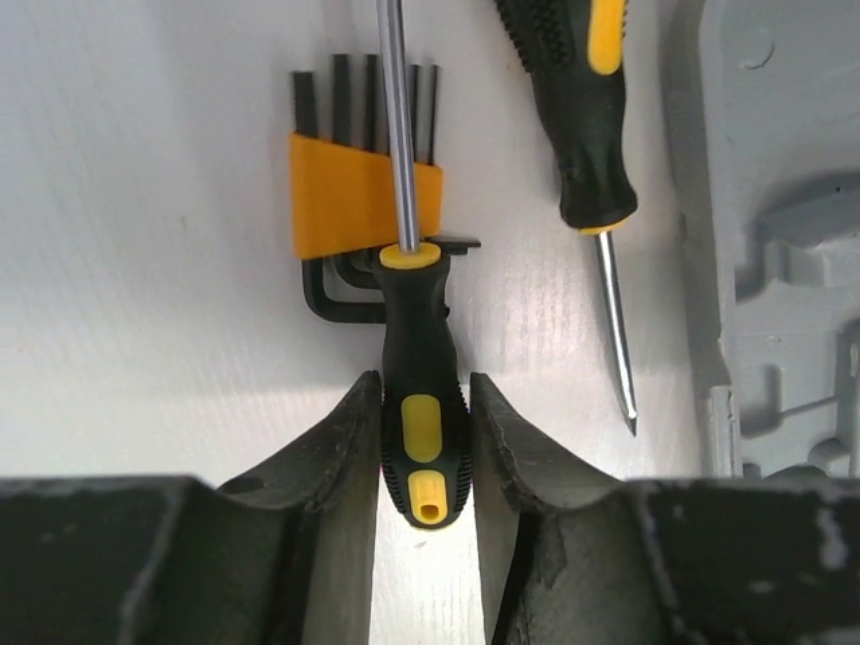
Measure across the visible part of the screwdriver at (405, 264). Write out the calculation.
Physical size ≈ 1.8 cm
Edge pixels: (373, 266), (449, 262)
Apparent size = √((449 − 373)² + (266 − 262)²) = 76 px
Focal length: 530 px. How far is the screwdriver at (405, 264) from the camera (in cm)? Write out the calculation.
Distance = focal length × physical size ÷ apparent size = 530 × 1.8 ÷ 76 = 12.6 cm
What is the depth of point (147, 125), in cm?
11.8
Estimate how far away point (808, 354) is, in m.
0.149
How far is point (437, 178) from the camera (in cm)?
12.6
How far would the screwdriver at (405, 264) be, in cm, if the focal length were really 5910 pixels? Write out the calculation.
Distance = focal length × physical size ÷ apparent size = 5910 × 1.8 ÷ 76 = 140.0 cm
